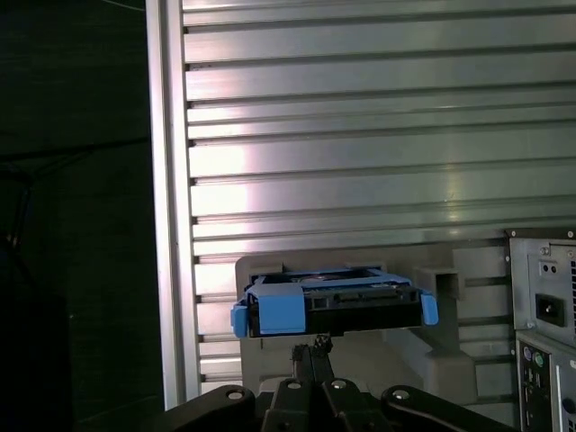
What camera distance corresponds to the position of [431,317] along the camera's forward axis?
0.640 ft

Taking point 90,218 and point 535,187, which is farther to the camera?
point 90,218

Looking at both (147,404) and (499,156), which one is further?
(147,404)

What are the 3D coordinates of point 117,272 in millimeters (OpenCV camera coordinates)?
(-549, 168, 1141)

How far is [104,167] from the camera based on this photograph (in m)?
1.145

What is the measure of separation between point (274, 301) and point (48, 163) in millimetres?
1184

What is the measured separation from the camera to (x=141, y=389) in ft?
3.732

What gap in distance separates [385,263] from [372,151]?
113 millimetres

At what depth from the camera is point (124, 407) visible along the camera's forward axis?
1.135 metres

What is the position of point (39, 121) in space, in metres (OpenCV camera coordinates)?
(-0.813, -0.320, 1.151)

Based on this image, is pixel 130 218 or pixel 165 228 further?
pixel 130 218

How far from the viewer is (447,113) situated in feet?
1.184

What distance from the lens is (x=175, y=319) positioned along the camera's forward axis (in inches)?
13.97

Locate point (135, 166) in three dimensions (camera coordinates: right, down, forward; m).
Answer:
(-0.491, -0.174, 1.143)

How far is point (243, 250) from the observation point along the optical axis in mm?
356

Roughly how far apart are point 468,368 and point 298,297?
0.371 feet

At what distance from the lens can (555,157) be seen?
36.1 cm

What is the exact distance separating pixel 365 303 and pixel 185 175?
232mm

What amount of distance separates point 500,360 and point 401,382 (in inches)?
4.13

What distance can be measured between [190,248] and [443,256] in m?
0.252

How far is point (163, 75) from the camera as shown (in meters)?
0.362
